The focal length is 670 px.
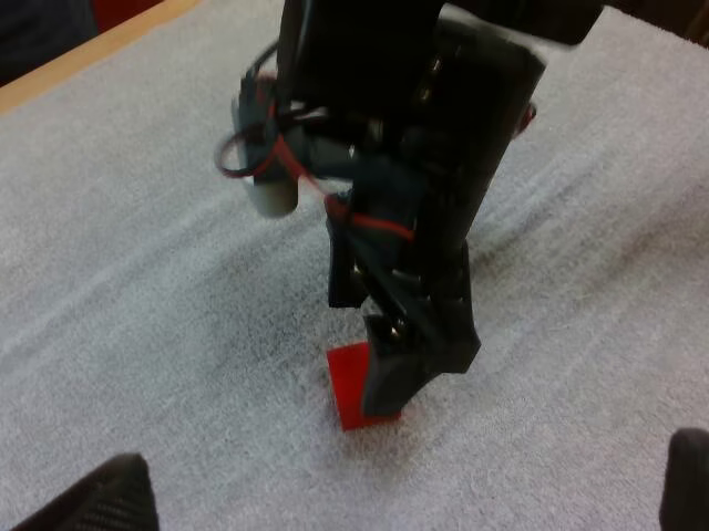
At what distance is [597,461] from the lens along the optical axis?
0.40 meters

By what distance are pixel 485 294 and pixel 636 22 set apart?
1.170ft

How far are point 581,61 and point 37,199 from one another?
479 millimetres

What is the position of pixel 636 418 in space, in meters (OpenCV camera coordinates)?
(0.163, 0.086, 0.412)

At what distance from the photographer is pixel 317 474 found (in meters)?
0.40

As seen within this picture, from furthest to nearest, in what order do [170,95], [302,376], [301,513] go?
1. [170,95]
2. [302,376]
3. [301,513]

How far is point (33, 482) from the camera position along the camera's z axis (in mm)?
399

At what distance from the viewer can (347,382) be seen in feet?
1.29

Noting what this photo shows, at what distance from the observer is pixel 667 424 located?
40.9 cm

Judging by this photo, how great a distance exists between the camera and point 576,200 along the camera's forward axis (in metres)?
0.52

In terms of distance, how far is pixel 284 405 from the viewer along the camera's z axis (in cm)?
42.4

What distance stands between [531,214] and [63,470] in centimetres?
36.1

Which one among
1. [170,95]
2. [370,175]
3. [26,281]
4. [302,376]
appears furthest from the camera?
[170,95]

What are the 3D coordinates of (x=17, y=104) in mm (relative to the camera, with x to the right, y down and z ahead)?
(-308, -152, 598)

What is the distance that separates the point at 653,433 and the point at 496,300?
5.00 inches

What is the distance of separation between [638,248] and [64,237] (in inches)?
16.61

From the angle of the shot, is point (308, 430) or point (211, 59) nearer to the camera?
point (308, 430)

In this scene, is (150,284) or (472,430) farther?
(150,284)

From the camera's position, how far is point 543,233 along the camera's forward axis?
498 mm

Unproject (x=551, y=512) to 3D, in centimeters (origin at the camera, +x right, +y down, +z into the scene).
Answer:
(10.3, 13.3, 38.1)

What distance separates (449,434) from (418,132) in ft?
0.70

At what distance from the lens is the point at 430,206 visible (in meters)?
0.28

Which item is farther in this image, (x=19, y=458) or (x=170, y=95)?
(x=170, y=95)
